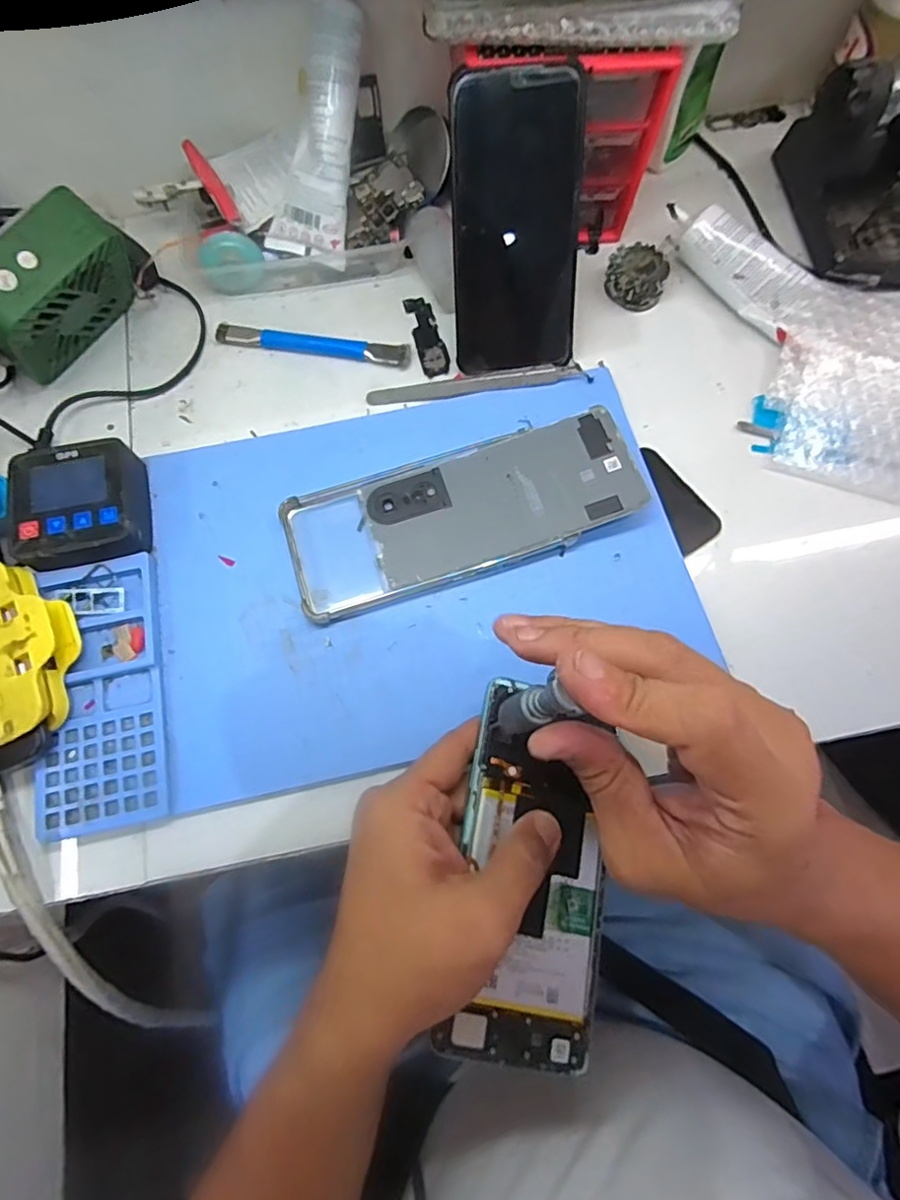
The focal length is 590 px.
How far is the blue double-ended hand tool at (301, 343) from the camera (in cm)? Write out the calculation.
Opposite edges: (214, 335), (411, 358)
Physical size parallel to the image plane ≈ 14.1 cm
Apparent size = √((411 - 214)² + (358 - 335)²) = 198 px
Distance from the camera = focal length × physical size / apparent size = 590 × 14.1 / 198 = 42.0 cm
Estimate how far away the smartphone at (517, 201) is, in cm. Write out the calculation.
Opposite edges: (517, 66), (522, 369)
Physical size parallel to the image plane ≈ 18.8 cm
Apparent size = √((522 - 517)² + (369 - 66)²) = 303 px
Distance from the camera = focal length × physical size / apparent size = 590 × 18.8 / 303 = 36.6 cm
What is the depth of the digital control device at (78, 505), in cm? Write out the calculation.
Opposite edges: (6, 505), (151, 505)
Physical size parallel to the image plane ≈ 8.8 cm
Apparent size = 151 - 6 = 145 px
Distance from the camera = focal length × physical size / apparent size = 590 × 8.8 / 145 = 35.8 cm
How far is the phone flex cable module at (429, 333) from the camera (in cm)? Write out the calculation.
Opposite edges: (414, 298), (440, 377)
Physical size parallel to the image plane ≈ 6.0 cm
Apparent size = √((440 - 414)² + (377 - 298)²) = 83 px
Distance from the camera = focal length × physical size / apparent size = 590 × 6.0 / 83 = 42.7 cm
